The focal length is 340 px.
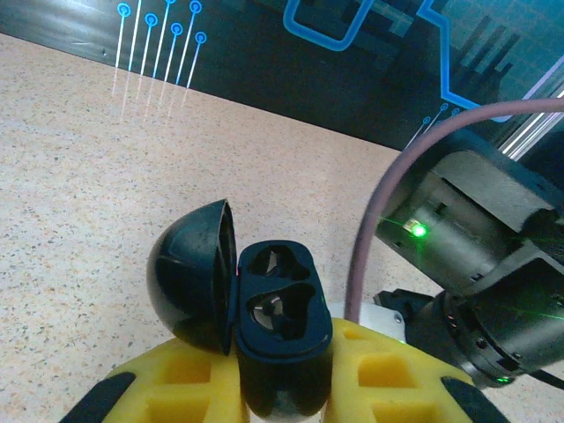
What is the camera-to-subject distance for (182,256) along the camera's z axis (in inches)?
2.57

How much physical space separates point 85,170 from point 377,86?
0.54 meters

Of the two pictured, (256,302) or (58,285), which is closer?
(256,302)

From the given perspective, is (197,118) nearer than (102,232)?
No

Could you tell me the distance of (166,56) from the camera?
54.2cm

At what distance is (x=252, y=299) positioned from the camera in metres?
0.08

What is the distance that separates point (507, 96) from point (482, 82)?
0.09 m

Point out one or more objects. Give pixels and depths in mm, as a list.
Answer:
- back wall (264,54): 575 mm
- charging case (278,326): 74 mm

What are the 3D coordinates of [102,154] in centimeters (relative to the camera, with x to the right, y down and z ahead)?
(-20.2, -6.4, 38.4)

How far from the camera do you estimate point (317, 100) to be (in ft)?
2.15

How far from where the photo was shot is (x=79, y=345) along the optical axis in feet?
0.79

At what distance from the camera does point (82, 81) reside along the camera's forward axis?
467 millimetres

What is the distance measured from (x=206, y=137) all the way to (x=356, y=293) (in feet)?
1.31

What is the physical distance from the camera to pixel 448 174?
0.504 feet

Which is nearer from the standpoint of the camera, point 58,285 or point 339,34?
point 58,285

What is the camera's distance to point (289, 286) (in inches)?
3.18

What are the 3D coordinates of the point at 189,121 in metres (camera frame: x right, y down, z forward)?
(-0.137, -0.134, 0.510)

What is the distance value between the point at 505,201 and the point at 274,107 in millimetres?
543
